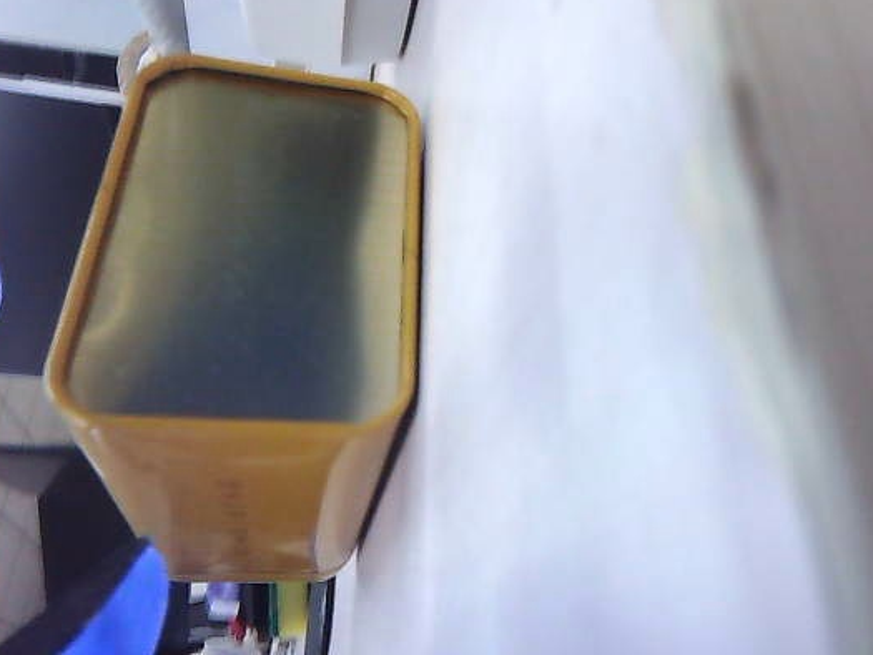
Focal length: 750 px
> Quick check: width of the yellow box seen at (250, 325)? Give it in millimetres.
59 millimetres
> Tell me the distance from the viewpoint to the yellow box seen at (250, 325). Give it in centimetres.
13.4 centimetres
